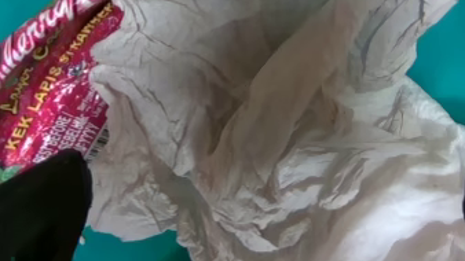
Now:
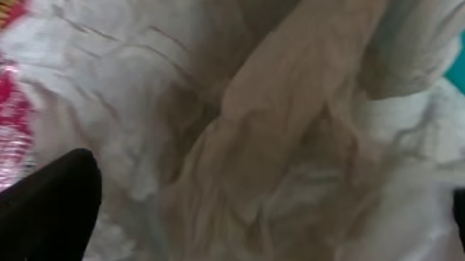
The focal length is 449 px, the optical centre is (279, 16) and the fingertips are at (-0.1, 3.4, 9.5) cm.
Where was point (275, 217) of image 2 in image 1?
[284, 181]
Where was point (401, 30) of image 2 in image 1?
[372, 41]
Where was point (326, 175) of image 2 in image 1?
[323, 148]
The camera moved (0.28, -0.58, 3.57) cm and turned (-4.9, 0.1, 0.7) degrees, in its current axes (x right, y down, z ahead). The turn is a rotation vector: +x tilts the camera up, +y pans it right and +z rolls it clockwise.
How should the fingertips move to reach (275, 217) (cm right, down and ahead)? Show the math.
Match in image 1: (284, 181)
Lens distortion: small
With the camera's turn undone = (284, 181) rotated by (4.9, -0.1, -0.7) degrees = (285, 139)
Parallax in y = 139 − 217 = -78 px
Pixels from centre = 139 − 16 = 123 px
Depth = (focal length × move down − pixels from centre × move ahead) ÷ parallax = (449 × (-0.58) − 123 × 3.57) ÷ (-78) = (-260.42 − 439.11) ÷ (-78) = -699.53 ÷ (-78) = 9.0 cm
Right of the camera = (x − centre x) × depth ÷ focal length = (275 − 279) × 9.0 ÷ 449 = -0.1 cm
Down from the camera = (y − centre y) × depth ÷ focal length = (217 − 16) × 9.0 ÷ 449 = 4.0 cm
Offset = (right, down, depth) − fingertips = (-0.1, 4.0, 9.0) − (-0.1, 3.4, 9.5) = (0.0, 0.6, -0.5) cm
Between the fingers? yes
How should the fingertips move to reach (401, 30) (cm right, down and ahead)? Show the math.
Match in image 1: (372, 41)
Lens distortion: small
With the camera's turn undone = (372, 41) rotated by (4.9, -0.1, -0.7) degrees = (371, 1)
Parallax in x = 371 − 401 = -30 px
Pixels from centre = 371 − 279 = 92 px
Depth = (focal length × move right − pixels from centre × move ahead) ÷ parallax = (449 × 0.28 − 92 × 3.57) ÷ (-30) = (125.72 − 328.44) ÷ (-30) = -202.72 ÷ (-30) = 6.8 cm
Right of the camera = (x − centre x) × depth ÷ focal length = (401 − 279) × 6.8 ÷ 449 = 1.8 cm
Down from the camera = (y − centre y) × depth ÷ focal length = (30 − 16) × 6.8 ÷ 449 = 0.2 cm
Offset = (right, down, depth) − fingertips = (1.8, 0.2, 6.8) − (-0.1, 3.4, 9.5) = (1.9, -3.2, -2.7) cm
Between the fingers? no
